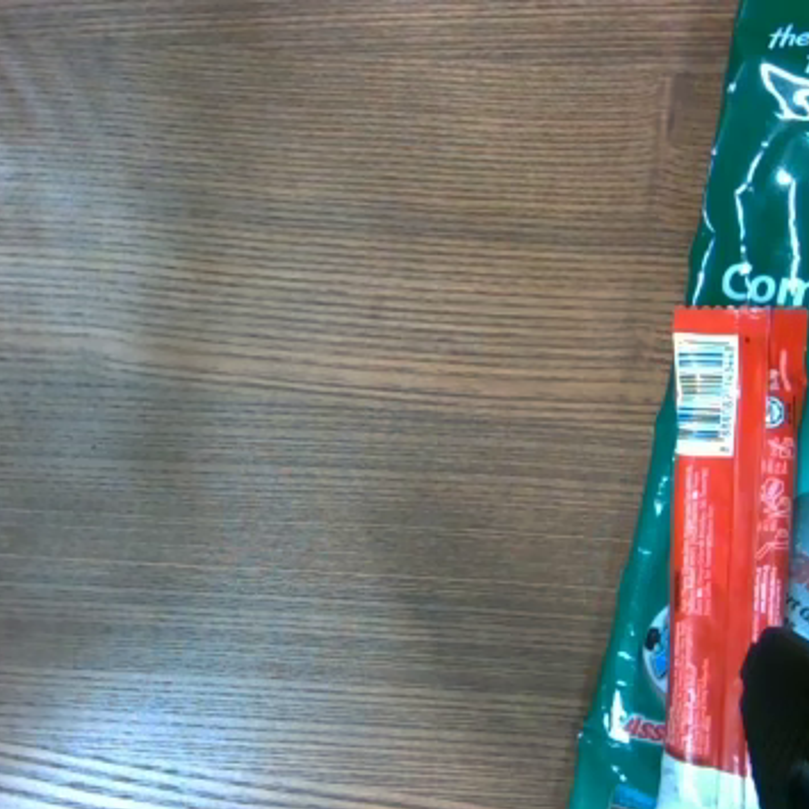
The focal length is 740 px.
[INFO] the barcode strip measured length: 3 centimeters.
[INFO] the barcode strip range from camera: 19 centimeters.
